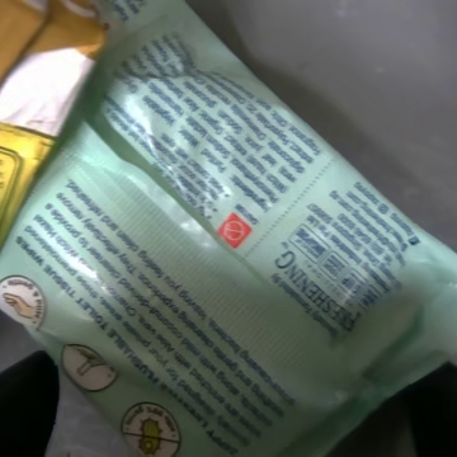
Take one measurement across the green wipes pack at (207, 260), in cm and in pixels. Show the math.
Real size ~ 7.1 cm
Edges: (86, 396), (319, 136)
Apparent size = sqrt((319 - 86)**2 + (396 - 136)**2) = 349 px
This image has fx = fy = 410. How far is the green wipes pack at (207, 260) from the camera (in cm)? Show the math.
Distance = focal length * real size / apparent size = 410 * 7.1 / 349 = 8.3 cm
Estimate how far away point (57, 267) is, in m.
0.080
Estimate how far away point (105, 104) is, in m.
0.079
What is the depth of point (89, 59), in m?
0.064
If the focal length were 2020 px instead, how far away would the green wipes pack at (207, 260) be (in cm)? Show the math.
Distance = focal length * real size / apparent size = 2020 * 7.1 / 349 = 41.1 cm
